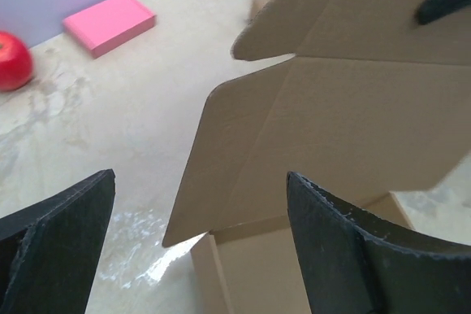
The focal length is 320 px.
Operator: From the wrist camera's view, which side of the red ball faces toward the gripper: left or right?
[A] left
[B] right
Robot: B
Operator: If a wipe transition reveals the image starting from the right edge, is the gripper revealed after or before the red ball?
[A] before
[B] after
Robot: A
